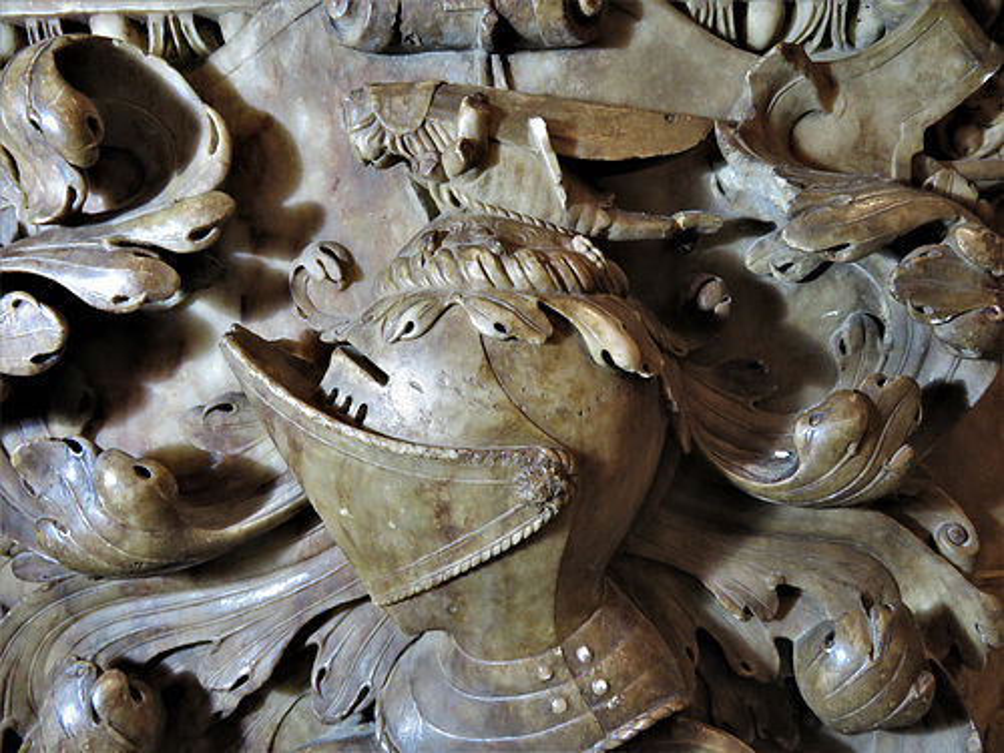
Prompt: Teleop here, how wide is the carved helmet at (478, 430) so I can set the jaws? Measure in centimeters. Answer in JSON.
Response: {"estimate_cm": 27.3}

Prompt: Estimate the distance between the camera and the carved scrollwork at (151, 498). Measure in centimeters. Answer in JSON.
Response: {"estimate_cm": 112.9}

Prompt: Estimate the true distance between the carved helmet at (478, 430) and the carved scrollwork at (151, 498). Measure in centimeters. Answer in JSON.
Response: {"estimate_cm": 23.6}

